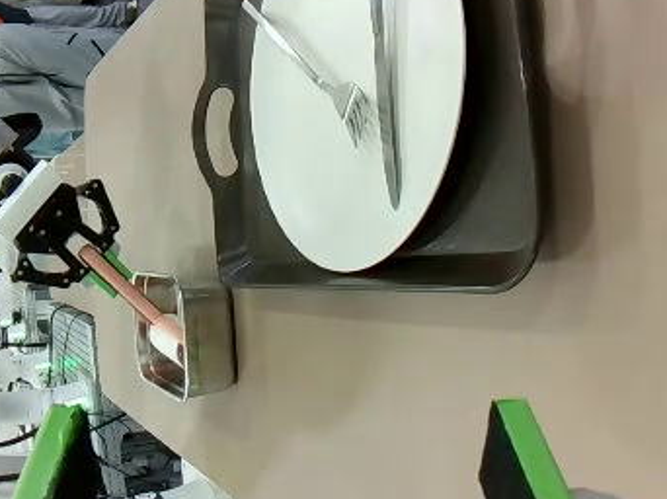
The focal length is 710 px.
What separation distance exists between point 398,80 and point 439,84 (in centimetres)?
4.2

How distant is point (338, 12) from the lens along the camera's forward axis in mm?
471

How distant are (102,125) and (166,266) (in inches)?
15.56

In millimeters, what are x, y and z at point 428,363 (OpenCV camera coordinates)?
(59, 71, 435)

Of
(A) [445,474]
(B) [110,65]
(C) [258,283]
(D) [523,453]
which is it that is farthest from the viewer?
(B) [110,65]

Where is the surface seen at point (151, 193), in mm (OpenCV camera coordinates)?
(-241, -73, 915)

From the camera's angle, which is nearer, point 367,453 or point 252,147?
point 367,453

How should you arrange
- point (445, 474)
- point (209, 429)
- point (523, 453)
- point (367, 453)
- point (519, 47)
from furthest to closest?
point (209, 429)
point (367, 453)
point (445, 474)
point (519, 47)
point (523, 453)

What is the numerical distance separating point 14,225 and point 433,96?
38.1 cm

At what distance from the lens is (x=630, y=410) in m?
0.304

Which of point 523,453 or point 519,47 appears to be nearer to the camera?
point 523,453

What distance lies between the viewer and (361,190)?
46.5 cm

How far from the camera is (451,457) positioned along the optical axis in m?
0.419

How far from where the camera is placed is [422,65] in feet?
1.300

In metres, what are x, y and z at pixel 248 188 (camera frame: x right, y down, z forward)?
(-0.076, -0.055, 0.628)

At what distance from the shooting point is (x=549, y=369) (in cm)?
34.9

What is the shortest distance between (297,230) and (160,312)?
0.262 metres

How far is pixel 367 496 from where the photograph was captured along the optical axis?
0.501 meters

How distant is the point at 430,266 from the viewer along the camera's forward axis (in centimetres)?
41.5

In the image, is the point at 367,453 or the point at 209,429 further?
the point at 209,429

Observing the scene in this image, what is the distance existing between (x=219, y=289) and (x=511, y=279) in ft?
1.327

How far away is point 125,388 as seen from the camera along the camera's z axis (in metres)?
1.086

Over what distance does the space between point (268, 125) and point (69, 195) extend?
0.761 feet
